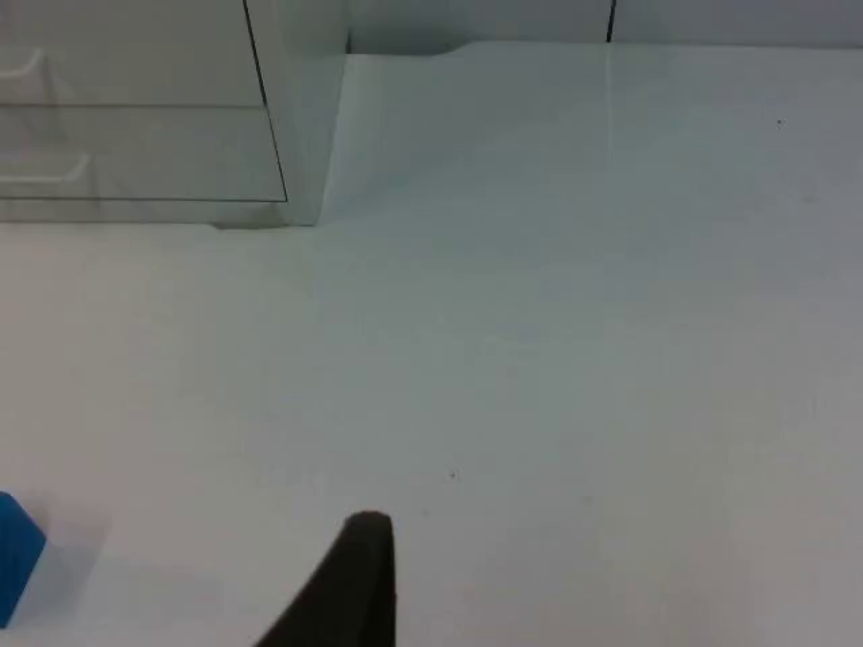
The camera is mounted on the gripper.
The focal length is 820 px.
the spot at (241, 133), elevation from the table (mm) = 78
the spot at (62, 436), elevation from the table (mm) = 0
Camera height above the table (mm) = 398
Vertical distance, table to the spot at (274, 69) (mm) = 122
